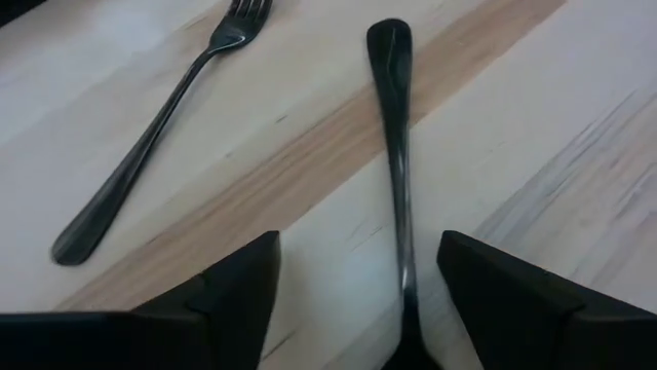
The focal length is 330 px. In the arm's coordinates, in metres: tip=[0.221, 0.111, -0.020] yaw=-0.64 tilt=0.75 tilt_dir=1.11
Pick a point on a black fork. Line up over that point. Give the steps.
Black fork: pixel (395, 154)
Where the gripper would land: (362, 246)
Error right in the picture ≈ 0.012 m
Error up in the picture ≈ 0.025 m
Picture right, in the arm's axes = (cos(yaw), sin(yaw)) = (cos(-0.64), sin(-0.64)) = (0.802, -0.597)
Picture up, in the arm's axes = (-sin(yaw), cos(yaw)) = (0.597, 0.802)
Move = error right × picture right + error up × picture up = 0.012 × (0.802, -0.597) + 0.025 × (0.597, 0.802) = (0.025, 0.013) m
Target = tip + move = (0.221, 0.111) + (0.025, 0.013) = (0.246, 0.124) m
Length of the move = √(0.025² + 0.013²) = 0.028 m
Lined up already (within 0.02 m)? 0.028 ≥ 0.02, so no
